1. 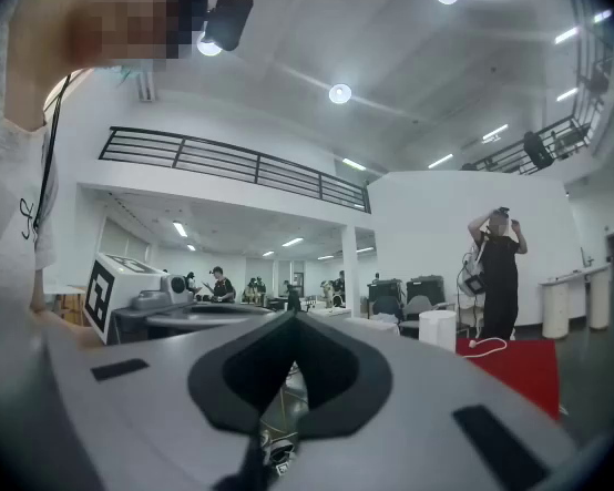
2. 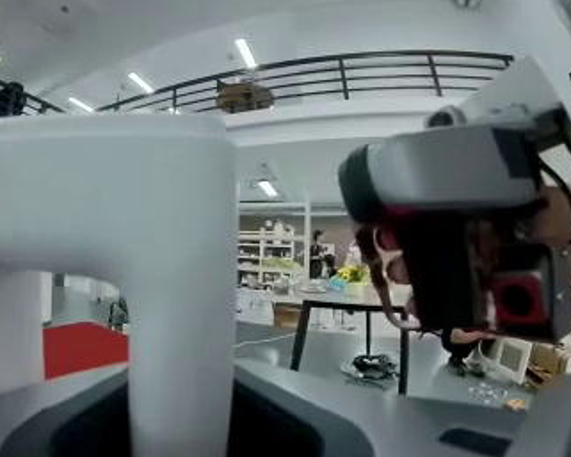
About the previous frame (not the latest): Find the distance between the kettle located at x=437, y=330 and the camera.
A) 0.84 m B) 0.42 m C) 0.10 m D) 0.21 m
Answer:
B)
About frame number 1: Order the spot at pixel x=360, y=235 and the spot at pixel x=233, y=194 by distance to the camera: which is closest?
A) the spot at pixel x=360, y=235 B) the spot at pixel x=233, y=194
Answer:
B)
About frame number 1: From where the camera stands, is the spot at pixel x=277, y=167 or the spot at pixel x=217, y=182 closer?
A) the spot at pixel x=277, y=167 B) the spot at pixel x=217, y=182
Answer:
B)
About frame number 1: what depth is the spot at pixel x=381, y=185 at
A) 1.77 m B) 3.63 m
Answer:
B)
